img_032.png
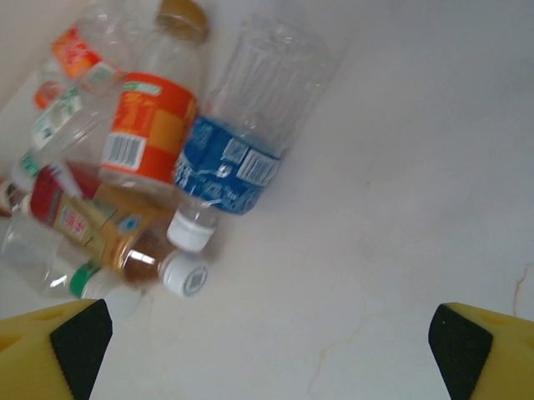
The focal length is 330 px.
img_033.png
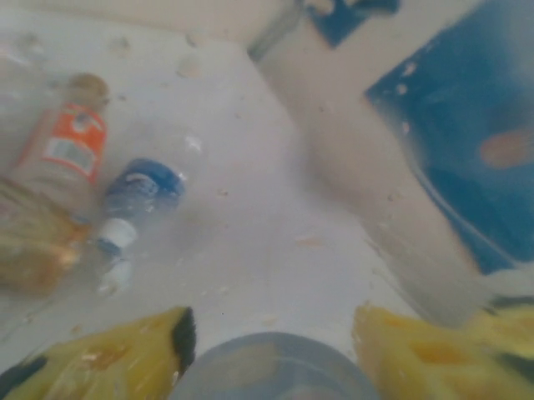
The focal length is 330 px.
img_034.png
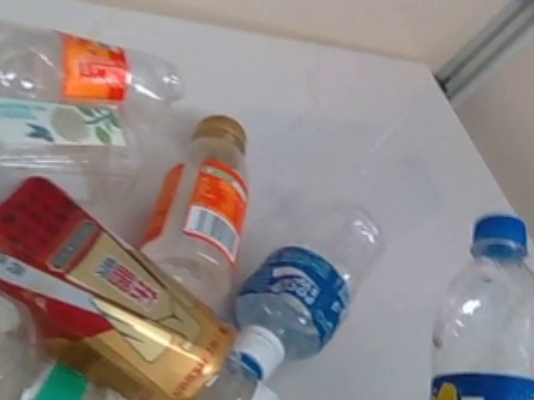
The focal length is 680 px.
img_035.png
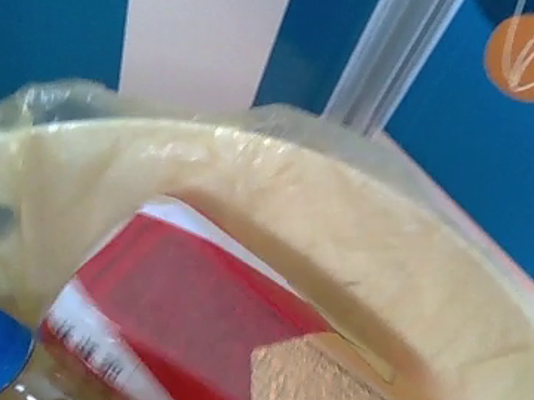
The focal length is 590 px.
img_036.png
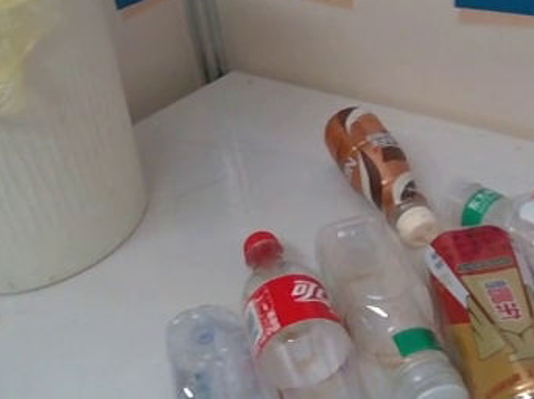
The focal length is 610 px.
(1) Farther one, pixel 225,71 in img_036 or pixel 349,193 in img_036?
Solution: Pixel 225,71 in img_036 sits farther back.
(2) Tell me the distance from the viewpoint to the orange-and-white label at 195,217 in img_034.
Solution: It's 403 millimeters away.
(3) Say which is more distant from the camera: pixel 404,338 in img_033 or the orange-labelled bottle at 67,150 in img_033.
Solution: The orange-labelled bottle at 67,150 in img_033 is the farther one.
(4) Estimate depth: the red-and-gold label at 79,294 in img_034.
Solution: That's 333 millimeters.
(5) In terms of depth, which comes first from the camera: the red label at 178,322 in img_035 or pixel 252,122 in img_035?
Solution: The red label at 178,322 in img_035 sits closer.
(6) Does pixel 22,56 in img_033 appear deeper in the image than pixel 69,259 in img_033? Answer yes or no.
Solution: Yes.
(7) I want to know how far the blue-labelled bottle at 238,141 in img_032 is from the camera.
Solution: Its depth is about 196 millimeters.
